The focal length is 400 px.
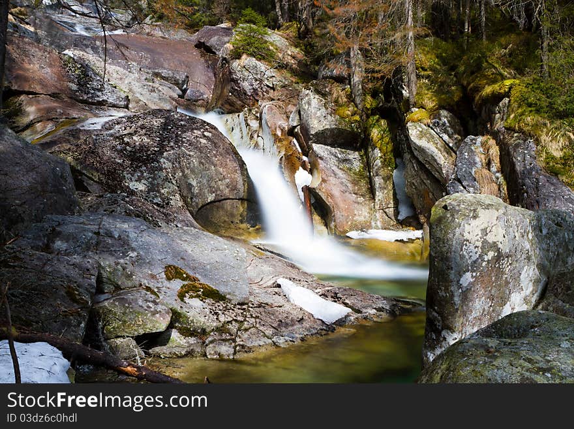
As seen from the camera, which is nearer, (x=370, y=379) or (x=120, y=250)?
(x=370, y=379)

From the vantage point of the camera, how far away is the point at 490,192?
31.4 ft

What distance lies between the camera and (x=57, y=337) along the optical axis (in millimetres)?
3131

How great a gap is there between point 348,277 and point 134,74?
12698 millimetres

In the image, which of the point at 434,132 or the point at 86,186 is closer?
the point at 86,186

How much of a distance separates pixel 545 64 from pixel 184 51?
1918cm

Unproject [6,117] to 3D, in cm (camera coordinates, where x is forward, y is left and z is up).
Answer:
(1070, 756, 262)

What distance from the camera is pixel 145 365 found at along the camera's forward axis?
429cm

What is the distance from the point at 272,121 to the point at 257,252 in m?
7.70

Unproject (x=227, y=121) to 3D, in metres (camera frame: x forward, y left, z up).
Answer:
(16.53, 2.49, 3.89)

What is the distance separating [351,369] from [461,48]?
40.6 feet

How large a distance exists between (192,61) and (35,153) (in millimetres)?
18131

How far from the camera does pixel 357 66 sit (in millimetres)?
14711

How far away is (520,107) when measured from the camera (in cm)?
955

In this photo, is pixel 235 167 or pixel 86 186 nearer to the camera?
pixel 86 186

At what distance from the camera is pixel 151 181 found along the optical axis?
8.99m

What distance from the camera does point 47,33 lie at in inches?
819

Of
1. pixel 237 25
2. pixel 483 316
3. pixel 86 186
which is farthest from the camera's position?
pixel 237 25

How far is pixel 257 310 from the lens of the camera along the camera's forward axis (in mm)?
5723

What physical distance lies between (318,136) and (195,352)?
33.1ft

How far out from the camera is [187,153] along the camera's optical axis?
9922 millimetres

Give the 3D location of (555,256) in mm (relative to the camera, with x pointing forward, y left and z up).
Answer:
(4324, -2927, -462)
